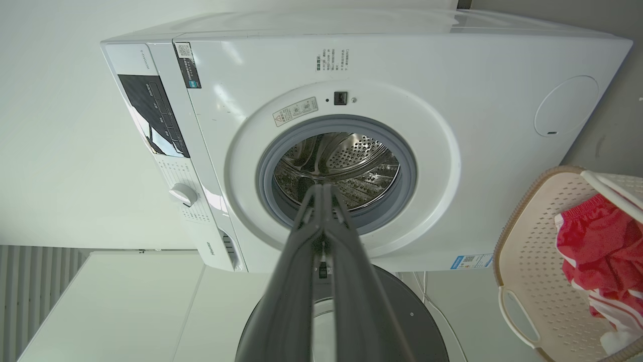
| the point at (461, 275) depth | 92.8 centimetres. |
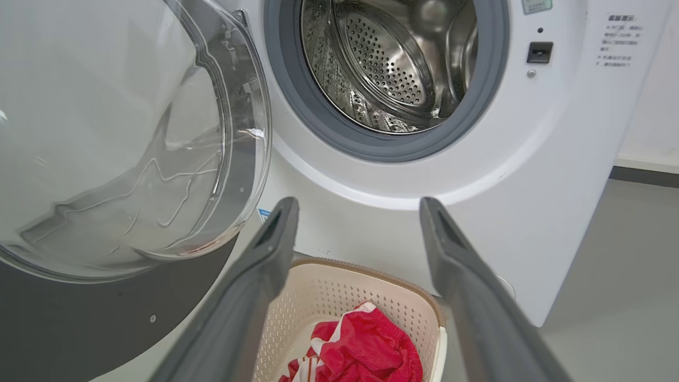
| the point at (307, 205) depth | 62.6 centimetres. |
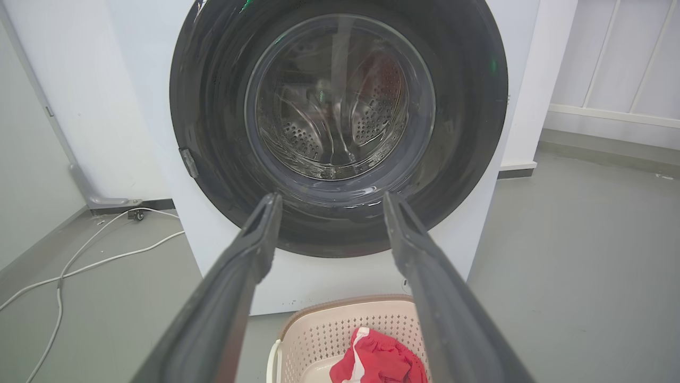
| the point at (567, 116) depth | 148.0 centimetres. |
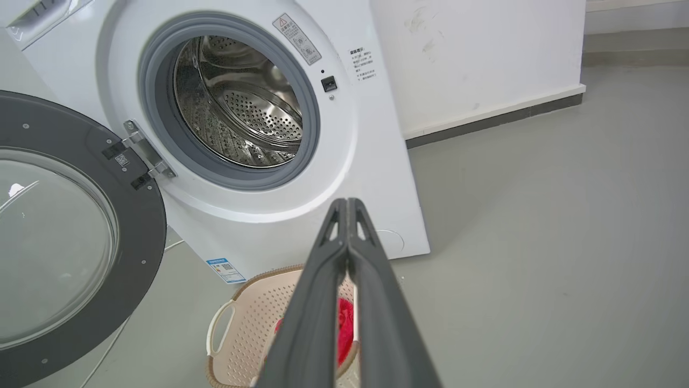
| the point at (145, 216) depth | 54.1 centimetres. |
